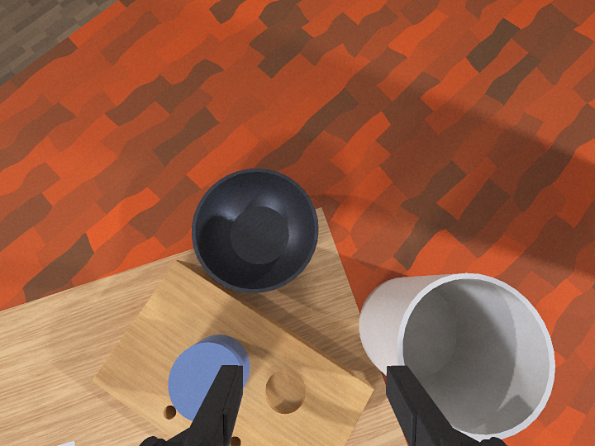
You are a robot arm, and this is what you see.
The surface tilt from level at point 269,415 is 0 deg.
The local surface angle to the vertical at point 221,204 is 32 deg.
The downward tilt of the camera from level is 79 deg.
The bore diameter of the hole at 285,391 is 3.1 cm.
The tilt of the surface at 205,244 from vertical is 23 deg.
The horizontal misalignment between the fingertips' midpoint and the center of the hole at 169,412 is 11.2 cm.
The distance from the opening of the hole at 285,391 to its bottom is 0.7 cm.
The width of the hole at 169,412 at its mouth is 1.0 cm.
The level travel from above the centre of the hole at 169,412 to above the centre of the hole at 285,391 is 8.7 cm.
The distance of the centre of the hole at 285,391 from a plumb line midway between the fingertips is 3.6 cm.
